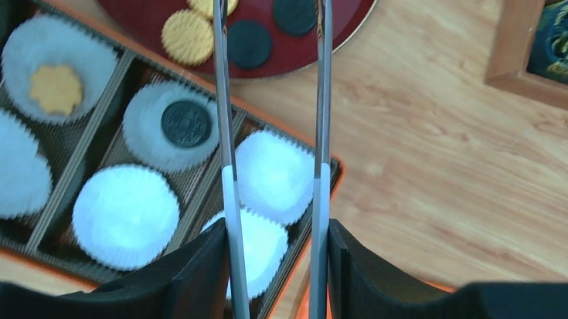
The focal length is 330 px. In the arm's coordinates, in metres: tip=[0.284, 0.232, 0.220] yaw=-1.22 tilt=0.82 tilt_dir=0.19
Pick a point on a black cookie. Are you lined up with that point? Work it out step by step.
Black cookie: pixel (248, 36)
Where the gripper would land if lowered vertically: (255, 192)
Offset right in the image ≈ -0.007 m
Offset up in the image ≈ 0.150 m
Image right, in the arm's axes = (cos(yaw), sin(yaw)) = (cos(-1.22), sin(-1.22)) = (0.344, -0.939)
Image up, in the arm's axes = (-sin(yaw), cos(yaw)) = (0.939, 0.344)
Move = offset right × image right + offset up × image up = -0.007 × (0.344, -0.939) + 0.150 × (0.939, 0.344) = (0.138, 0.058) m
Goal = tip + move = (0.284, 0.232) + (0.138, 0.058) = (0.422, 0.290) m
Length of the move = √(0.138² + 0.058²) = 0.150 m
Lined up (within 0.02 m)? 0.150 ≥ 0.02, so no
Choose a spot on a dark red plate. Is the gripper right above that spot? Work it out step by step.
Dark red plate: pixel (141, 15)
Where the gripper would land if lowered vertically: (255, 192)
Offset right in the image ≈ -0.106 m
Offset up in the image ≈ 0.168 m
Image right, in the arm's axes = (cos(yaw), sin(yaw)) = (cos(-1.22), sin(-1.22)) = (0.344, -0.939)
Image up, in the arm's axes = (-sin(yaw), cos(yaw)) = (0.939, 0.344)
Move = offset right × image right + offset up × image up = -0.106 × (0.344, -0.939) + 0.168 × (0.939, 0.344) = (0.121, 0.157) m
Goal = tip + move = (0.284, 0.232) + (0.121, 0.157) = (0.405, 0.389) m
Length of the move = √(0.121² + 0.157²) = 0.198 m
Lined up (within 0.02 m)? 0.198 ≥ 0.02, so no
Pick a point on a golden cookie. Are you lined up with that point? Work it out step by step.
Golden cookie: pixel (57, 92)
Where the gripper would land if lowered vertically: (255, 192)
Offset right in the image ≈ -0.175 m
Offset up in the image ≈ 0.092 m
Image right, in the arm's axes = (cos(yaw), sin(yaw)) = (cos(-1.22), sin(-1.22)) = (0.344, -0.939)
Image up, in the arm's axes = (-sin(yaw), cos(yaw)) = (0.939, 0.344)
Move = offset right × image right + offset up × image up = -0.175 × (0.344, -0.939) + 0.092 × (0.939, 0.344) = (0.026, 0.196) m
Goal = tip + move = (0.284, 0.232) + (0.026, 0.196) = (0.310, 0.428) m
Length of the move = √(0.026² + 0.196²) = 0.198 m
Lined up (within 0.02 m)? 0.198 ≥ 0.02, so no
